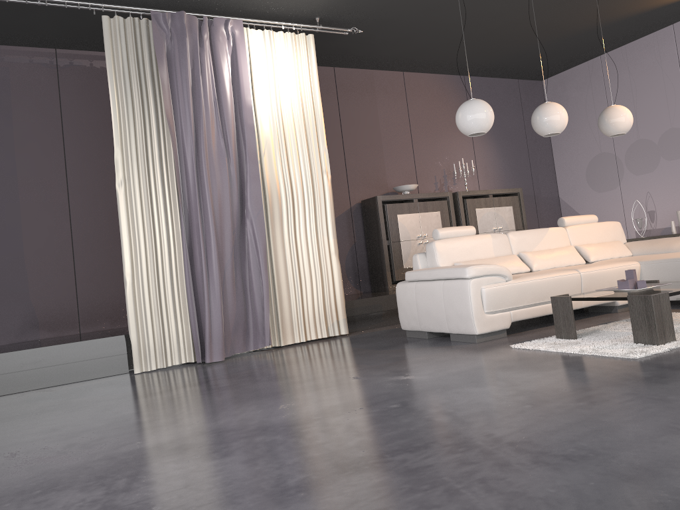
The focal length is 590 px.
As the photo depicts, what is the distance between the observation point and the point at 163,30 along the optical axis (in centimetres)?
479

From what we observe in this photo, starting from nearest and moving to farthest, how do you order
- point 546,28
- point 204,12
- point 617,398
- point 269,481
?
point 269,481
point 617,398
point 204,12
point 546,28

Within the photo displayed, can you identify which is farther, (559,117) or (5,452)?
(559,117)

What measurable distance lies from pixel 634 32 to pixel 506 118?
187cm

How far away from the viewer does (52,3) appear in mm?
4518

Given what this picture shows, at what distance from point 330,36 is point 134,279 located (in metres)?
3.18

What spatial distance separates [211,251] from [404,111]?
369 cm

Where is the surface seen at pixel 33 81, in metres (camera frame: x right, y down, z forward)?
(-2.85, -1.34, 5.47)

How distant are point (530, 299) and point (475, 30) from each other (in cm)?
340

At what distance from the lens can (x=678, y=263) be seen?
4.57 m

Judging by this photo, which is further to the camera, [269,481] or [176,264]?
[176,264]

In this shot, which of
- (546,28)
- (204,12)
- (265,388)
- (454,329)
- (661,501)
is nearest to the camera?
(661,501)

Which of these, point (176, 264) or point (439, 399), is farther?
point (176, 264)

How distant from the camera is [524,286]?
13.9ft

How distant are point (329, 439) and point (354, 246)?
4.72 m

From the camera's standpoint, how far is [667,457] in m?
1.63

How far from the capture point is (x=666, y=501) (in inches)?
53.9

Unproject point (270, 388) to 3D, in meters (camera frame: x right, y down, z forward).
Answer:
(-0.39, 0.91, 3.29)

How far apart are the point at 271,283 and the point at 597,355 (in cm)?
278

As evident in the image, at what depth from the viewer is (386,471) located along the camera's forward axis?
5.84ft

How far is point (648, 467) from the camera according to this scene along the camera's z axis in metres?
1.58

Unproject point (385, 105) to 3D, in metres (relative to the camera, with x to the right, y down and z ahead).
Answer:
(0.56, -1.49, 7.30)

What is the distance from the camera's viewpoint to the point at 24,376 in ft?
14.1
